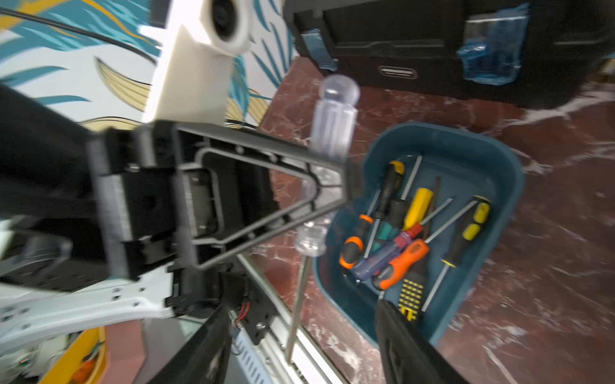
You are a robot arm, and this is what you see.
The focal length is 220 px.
Input: The gripper tips — how far from the black toolbox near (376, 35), in metres? A rough figure will do.
Output: 0.33
Input: In which direction and by how much should the end effector translate sideways to align with the screwdriver near (417, 250), in metres? A rough figure will do. Use signs: + is right.
Output: +0.14
Input: How far does the TCP still need to travel forward to reach the level of the teal storage box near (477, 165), in metres? A rough figure will do.
Output: 0.19
Input: To get my fingers lined up with the teal storage box, which way and how far do I move sideways, in metres? A rough figure will do. Use signs: + is right.
Output: +0.22
Input: What's the depth of the screwdriver near (417, 250) in this frame, in metres? A rough figure will do.
Output: 0.26
